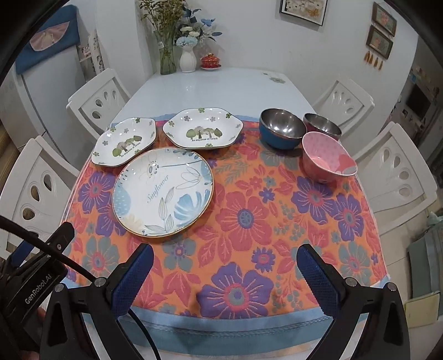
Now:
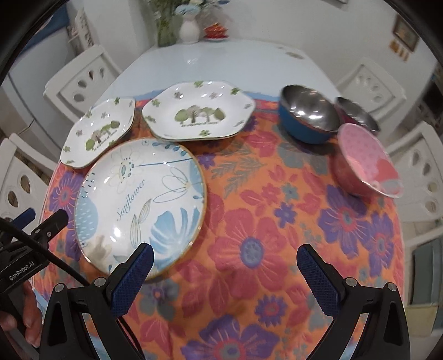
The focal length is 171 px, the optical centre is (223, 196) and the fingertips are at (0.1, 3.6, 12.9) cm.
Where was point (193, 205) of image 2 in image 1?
[204, 189]
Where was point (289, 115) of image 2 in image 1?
[267, 131]
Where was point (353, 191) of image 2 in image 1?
[317, 178]
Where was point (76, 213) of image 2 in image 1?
[113, 197]
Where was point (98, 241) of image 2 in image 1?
[132, 217]
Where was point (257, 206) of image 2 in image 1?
[247, 190]
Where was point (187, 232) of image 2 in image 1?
[201, 206]
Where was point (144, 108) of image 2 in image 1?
[164, 127]
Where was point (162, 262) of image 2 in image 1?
[183, 225]
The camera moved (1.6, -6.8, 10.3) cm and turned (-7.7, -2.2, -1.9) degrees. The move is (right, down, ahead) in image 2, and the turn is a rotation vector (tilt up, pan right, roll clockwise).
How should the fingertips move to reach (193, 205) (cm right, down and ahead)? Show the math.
Same point in image 1: (204, 189)
Lens distortion: small
With the camera's turn undone = (204, 189) rotated by (7.7, 2.2, 1.9) degrees = (211, 165)
Shift in y = 165 - 205 = -40 px
Pixels from centre = 165 - 196 = -31 px
Depth = (focal length * move down - pixels from centre * move ahead) / shift = (171 * (-6.8) - (-31) * 10.3) / (-40) = (-1162.8 - (-319.3)) / (-40) = -843.5 / (-40) = 21.1 cm
Right of the camera = (x - centre x) * depth / focal length = (193 - 223) * 21.1 / 171 = -3.7 cm
Down from the camera = (y - centre y) * depth / focal length = (205 - 196) * 21.1 / 171 = 1.1 cm
From the fingertips = (right, down, depth) - fingertips = (-3.7, 1.1, 21.1) - (0.1, 3.6, 12.9) = (-3.8, -2.5, 8.2) cm
Would closing now pinch that exact spot? no
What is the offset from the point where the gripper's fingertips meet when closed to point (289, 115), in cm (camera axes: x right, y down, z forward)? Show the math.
Same point in image 1: (267, 131)
Lens distortion: too large to triangulate
Depth by eye ≈ 22.3 cm
Right of the camera ≈ 10.1 cm
Down from the camera ≈ -12.2 cm
From the fingertips = (right, down, depth) - fingertips = (10.1, -12.2, 22.3) - (0.1, 3.6, 12.9) = (10.0, -15.8, 9.4) cm
Would closing now pinch that exact spot? no
